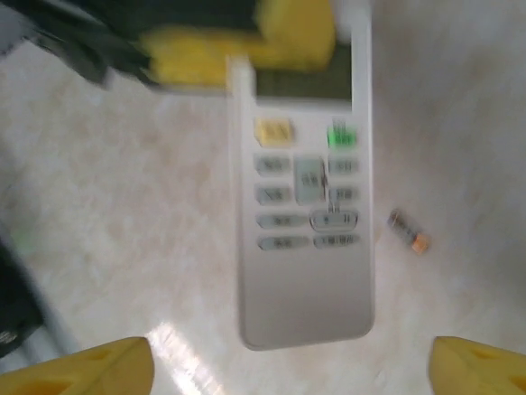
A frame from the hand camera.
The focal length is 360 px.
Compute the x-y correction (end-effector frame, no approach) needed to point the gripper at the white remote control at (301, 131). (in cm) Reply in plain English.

Lining up the fingers on the white remote control at (301, 131) means moving them 0.4 cm right and 4.6 cm up.

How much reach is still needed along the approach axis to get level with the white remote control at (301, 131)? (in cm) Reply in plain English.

Projected onto the approach axis, the distance from the fingertips to the white remote control at (301, 131) comes to 6.1 cm.

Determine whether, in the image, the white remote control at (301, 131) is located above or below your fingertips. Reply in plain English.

In the image, the white remote control at (301, 131) is above the fingertips.

